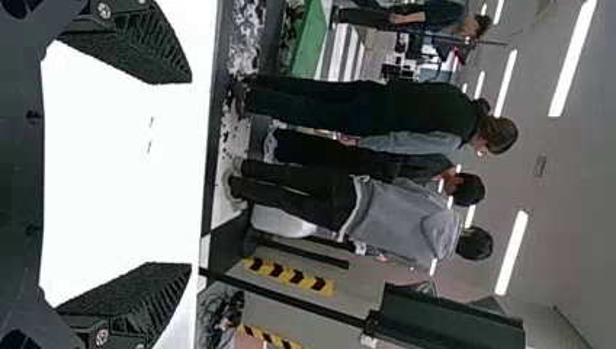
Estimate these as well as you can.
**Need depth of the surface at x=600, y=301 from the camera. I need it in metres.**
2.308 metres

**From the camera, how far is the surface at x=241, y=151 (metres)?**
2.310 metres

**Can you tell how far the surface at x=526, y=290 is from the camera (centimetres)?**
334.9 centimetres

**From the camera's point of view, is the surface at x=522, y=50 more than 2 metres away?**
Yes

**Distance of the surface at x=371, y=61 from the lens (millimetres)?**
6344 millimetres

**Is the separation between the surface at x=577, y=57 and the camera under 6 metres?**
Yes

